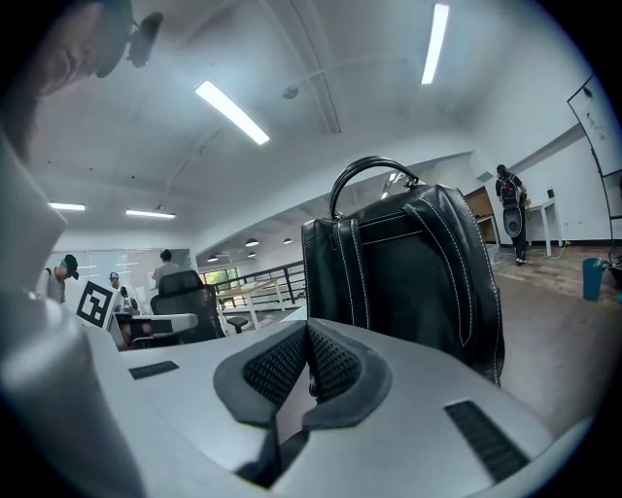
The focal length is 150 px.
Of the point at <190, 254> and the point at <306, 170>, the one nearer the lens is the point at <306, 170>.
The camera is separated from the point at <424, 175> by 4.0 meters.
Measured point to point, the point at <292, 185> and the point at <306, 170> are 0.5 meters apart.
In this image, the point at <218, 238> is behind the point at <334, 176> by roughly 1.1 meters.
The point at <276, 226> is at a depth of 5.2 meters.
